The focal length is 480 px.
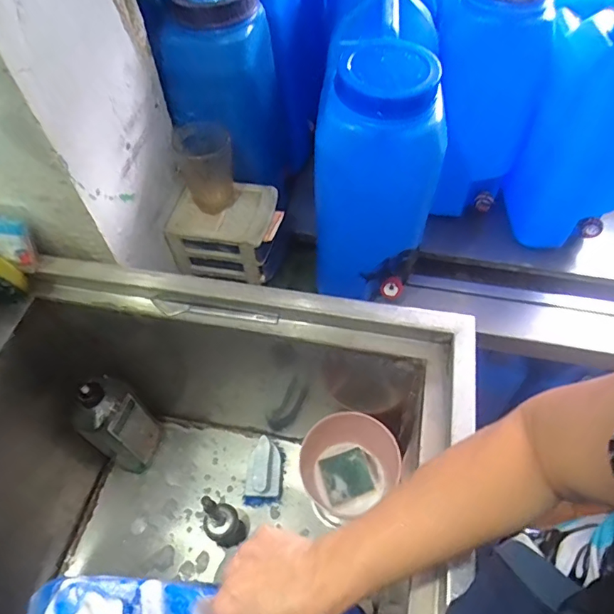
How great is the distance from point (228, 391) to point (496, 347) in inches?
21.24

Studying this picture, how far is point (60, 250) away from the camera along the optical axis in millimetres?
667

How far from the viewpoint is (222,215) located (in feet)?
2.701

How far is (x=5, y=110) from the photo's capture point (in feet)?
1.589

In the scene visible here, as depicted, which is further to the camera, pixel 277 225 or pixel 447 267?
pixel 447 267

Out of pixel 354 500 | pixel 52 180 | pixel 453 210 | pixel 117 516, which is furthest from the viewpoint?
pixel 453 210

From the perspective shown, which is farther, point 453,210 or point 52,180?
point 453,210

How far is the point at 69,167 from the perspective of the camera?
54.7 cm

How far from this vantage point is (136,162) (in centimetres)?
68.3

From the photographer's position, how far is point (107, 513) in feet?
2.844

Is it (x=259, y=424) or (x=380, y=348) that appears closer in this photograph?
(x=380, y=348)

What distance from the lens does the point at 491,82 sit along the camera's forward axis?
87.6 cm

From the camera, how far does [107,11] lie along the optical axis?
1.858 feet

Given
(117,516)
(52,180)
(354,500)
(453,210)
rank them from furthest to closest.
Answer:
(453,210), (117,516), (354,500), (52,180)

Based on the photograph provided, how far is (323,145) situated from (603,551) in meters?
0.504

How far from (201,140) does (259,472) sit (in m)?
0.572

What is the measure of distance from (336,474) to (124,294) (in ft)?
1.434

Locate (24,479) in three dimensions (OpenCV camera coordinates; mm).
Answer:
(-476, 291, 837)

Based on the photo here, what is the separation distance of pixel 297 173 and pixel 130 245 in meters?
0.403

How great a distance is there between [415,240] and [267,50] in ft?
1.349

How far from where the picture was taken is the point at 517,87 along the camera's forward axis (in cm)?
86.1

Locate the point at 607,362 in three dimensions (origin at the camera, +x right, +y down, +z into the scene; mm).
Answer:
(560, 103, 869)

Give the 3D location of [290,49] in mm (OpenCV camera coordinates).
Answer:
(-31, -491, 899)
